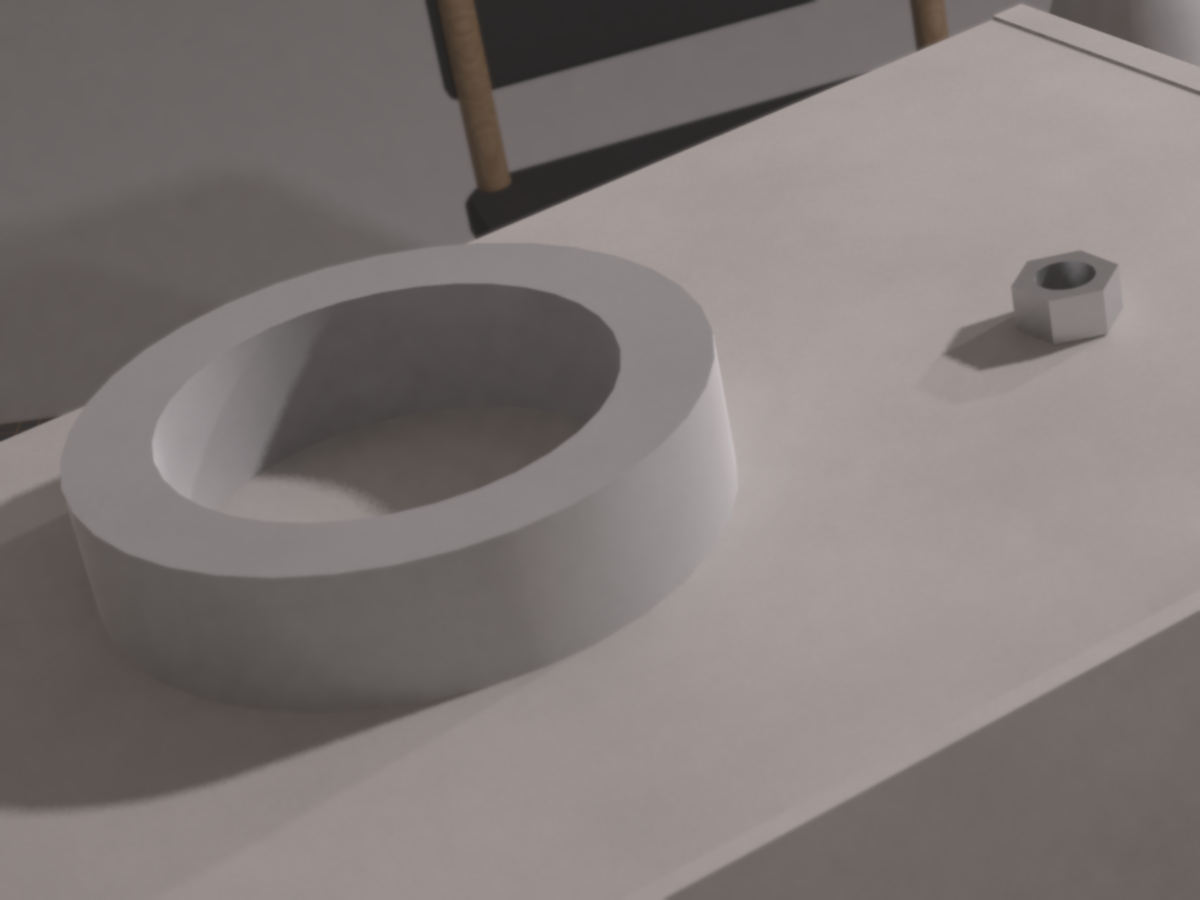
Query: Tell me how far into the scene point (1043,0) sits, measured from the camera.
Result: About 3.805 metres from the camera.
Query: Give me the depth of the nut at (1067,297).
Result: I'd estimate 0.513 metres.
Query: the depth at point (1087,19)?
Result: 1.025 metres, roughly.
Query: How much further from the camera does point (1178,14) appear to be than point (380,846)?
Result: 0.591 metres farther.
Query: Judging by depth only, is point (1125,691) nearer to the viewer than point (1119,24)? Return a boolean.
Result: True
